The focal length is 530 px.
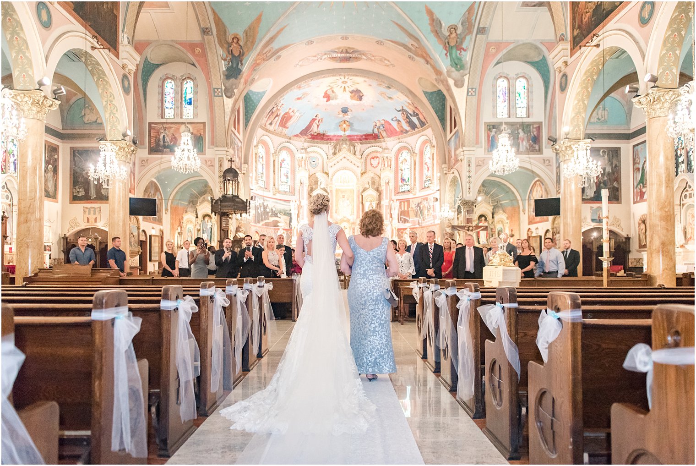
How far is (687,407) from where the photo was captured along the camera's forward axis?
64.7 inches

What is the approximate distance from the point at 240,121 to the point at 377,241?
642 inches

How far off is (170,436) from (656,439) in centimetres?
262

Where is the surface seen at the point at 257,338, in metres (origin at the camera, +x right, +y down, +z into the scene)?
(-1.09, 1.27, 6.38)

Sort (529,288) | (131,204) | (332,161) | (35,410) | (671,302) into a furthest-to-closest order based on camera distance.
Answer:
(332,161), (131,204), (529,288), (671,302), (35,410)

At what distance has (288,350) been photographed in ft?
14.3

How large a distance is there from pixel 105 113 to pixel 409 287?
8.45 meters

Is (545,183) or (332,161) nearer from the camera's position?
(545,183)

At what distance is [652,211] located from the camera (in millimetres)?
9195

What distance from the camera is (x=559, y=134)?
1312cm

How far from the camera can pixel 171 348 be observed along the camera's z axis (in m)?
3.24

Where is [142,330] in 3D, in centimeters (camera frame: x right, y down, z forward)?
(-129, 61, 332)

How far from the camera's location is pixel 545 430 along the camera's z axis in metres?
2.83

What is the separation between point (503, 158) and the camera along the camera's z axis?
14.0 metres

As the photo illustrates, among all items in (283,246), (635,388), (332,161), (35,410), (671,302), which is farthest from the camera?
(332,161)

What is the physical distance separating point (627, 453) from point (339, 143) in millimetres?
29088

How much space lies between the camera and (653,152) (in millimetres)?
9195

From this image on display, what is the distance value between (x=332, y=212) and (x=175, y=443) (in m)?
27.3

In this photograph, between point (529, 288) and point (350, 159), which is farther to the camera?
point (350, 159)

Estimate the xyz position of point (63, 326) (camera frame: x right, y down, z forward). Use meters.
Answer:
(-1.32, 0.43, 2.47)

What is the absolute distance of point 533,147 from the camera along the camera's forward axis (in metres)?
17.8

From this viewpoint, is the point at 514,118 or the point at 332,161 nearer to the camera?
the point at 514,118

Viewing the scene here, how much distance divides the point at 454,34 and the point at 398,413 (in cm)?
1485
